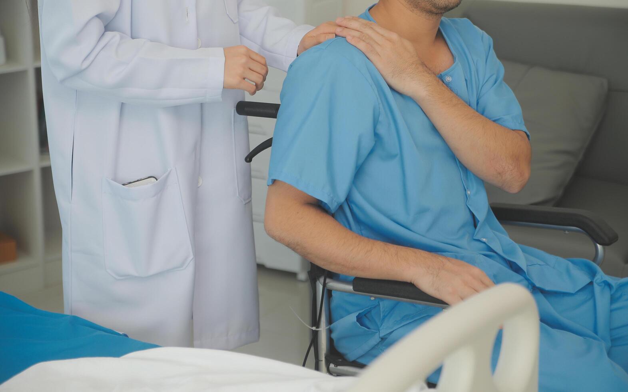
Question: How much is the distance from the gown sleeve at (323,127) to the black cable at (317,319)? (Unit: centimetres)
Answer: 33.2 centimetres

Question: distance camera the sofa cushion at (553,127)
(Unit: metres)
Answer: 2.489 metres

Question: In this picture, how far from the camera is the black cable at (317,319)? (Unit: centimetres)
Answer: 167.3 centimetres

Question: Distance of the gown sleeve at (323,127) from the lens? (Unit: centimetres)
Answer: 160.1 centimetres

